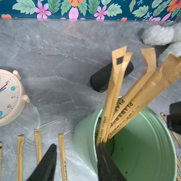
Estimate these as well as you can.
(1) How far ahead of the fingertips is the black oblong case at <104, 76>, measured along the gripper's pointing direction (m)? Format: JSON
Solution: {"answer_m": 0.215}
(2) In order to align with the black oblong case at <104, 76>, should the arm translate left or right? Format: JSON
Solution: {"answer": "right"}
